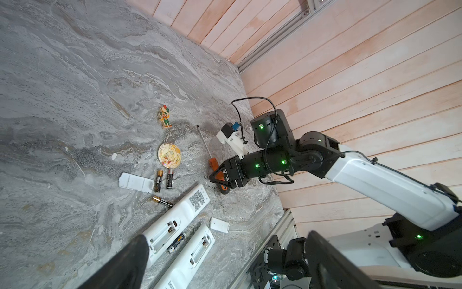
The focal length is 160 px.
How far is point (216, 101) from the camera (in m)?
0.585
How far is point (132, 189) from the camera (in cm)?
29.5
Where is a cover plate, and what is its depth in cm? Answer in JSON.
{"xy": [136, 182], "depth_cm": 30.2}
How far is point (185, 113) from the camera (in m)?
0.453
